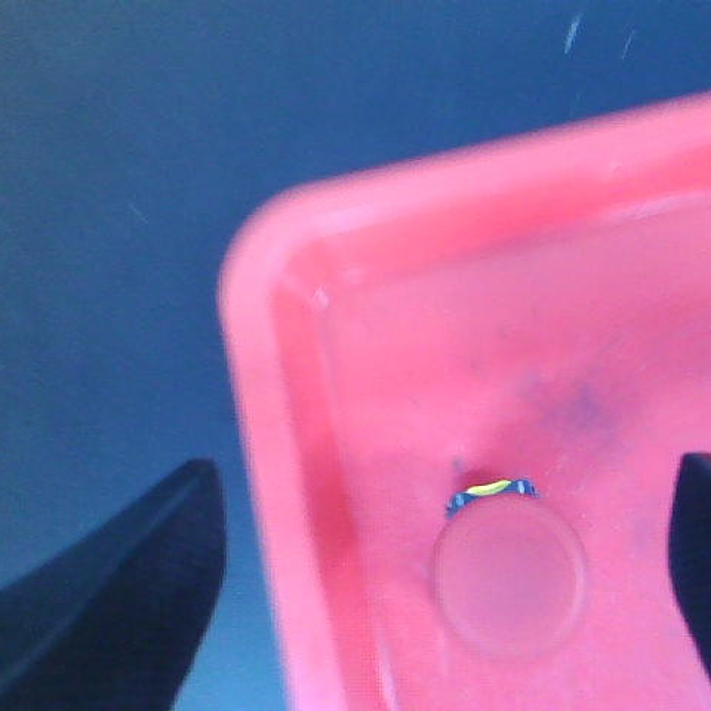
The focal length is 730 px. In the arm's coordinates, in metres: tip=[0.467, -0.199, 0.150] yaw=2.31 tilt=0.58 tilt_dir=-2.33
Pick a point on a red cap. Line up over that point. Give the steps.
Red cap: at (511, 579)
Where the gripper would land: (460, 493)
Gap right in the image ≈ 0.012 m
Gap up in the image ≈ -0.021 m
Image right, in the arm's axes = (cos(yaw), sin(yaw)) = (cos(2.31), sin(2.31)) = (-0.674, 0.739)
Image up, in the arm's axes = (-sin(yaw), cos(yaw)) = (-0.739, -0.674)
Move = gap right × image right + gap up × image up = 0.012 × (-0.674, 0.739) + (-0.021) × (-0.739, -0.674) = (0.007, 0.023) m
Goal = tip + move = (0.467, -0.199) + (0.007, 0.023) = (0.474, -0.176) m
Distance to move = √(0.007² + 0.023²) = 0.024 m
Lined up before the move (within 0.02 m)? 0.024 ≥ 0.02, so no
